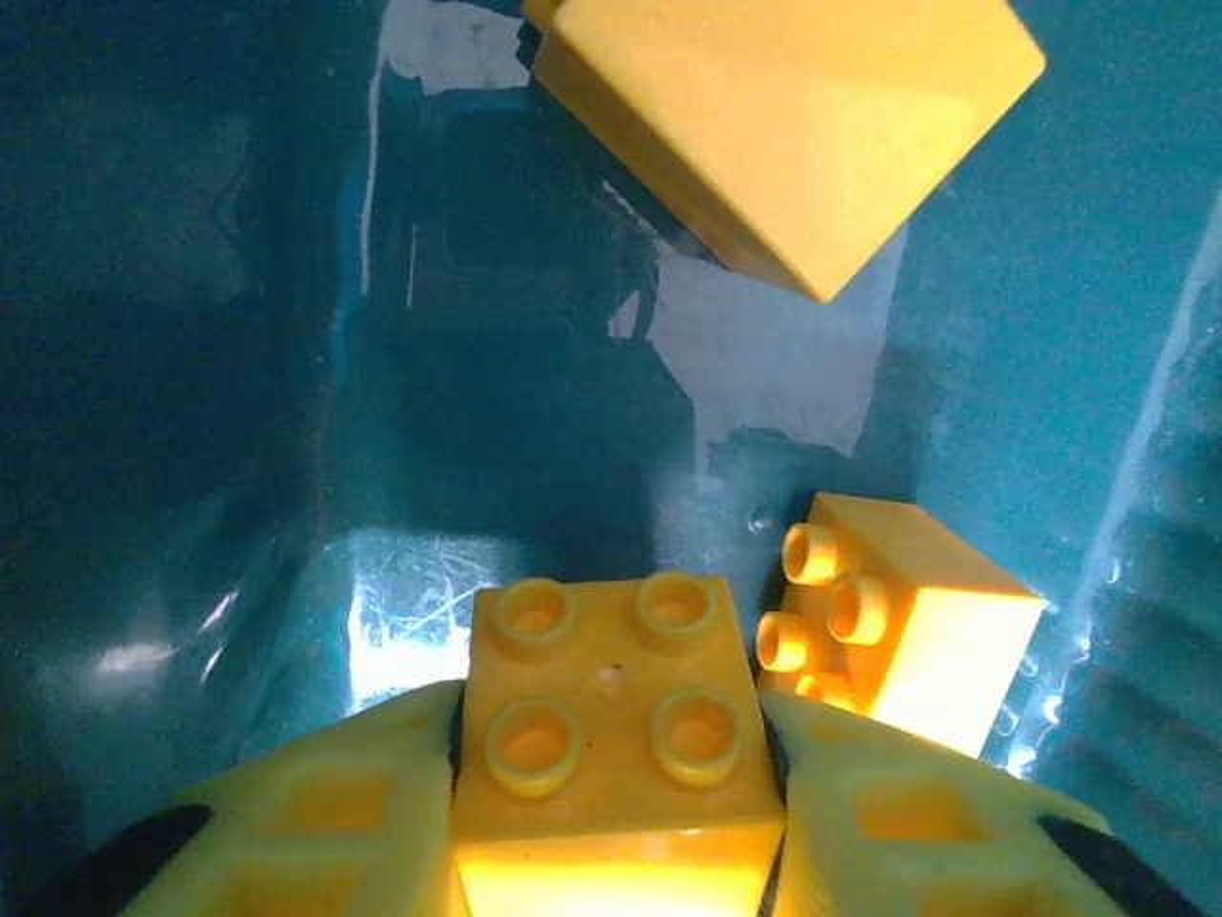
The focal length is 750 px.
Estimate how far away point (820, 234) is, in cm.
7.6
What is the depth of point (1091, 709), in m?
0.14
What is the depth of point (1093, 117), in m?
0.11
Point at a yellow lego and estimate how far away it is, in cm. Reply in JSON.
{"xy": [611, 707], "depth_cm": 7.8}
